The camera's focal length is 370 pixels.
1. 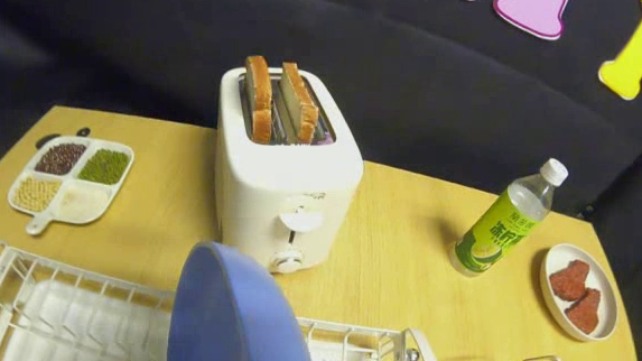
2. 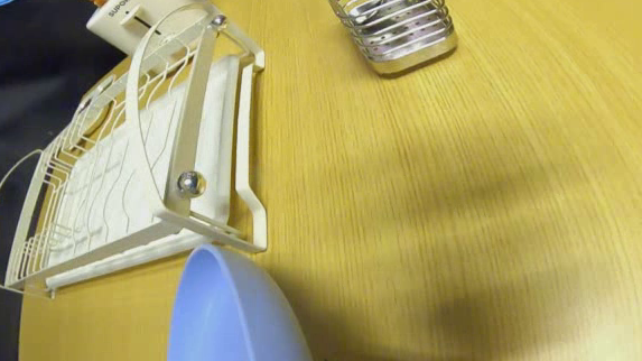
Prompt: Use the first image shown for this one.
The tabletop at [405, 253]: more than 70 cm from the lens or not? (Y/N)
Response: N.

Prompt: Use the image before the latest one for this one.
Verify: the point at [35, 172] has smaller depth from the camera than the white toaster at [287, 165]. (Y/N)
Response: N.

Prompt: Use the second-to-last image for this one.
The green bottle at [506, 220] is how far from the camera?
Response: 39.1 cm.

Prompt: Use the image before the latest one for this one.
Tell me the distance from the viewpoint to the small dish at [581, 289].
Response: I'd say 48.1 cm.

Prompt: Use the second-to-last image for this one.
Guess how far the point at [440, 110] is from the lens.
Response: Roughly 60.6 cm from the viewpoint.

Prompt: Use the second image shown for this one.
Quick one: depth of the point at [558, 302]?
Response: Its depth is about 13.5 cm.

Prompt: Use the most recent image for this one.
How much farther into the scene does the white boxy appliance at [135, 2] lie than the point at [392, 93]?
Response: by 11.9 cm

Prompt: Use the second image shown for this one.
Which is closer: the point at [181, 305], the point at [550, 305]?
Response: That's the point at [550, 305].

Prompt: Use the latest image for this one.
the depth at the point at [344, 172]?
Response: Roughly 24.4 cm from the viewpoint.

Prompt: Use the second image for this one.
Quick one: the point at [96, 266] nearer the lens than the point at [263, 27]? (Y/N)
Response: Y.

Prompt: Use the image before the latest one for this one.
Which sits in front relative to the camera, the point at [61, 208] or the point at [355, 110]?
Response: It's the point at [61, 208].

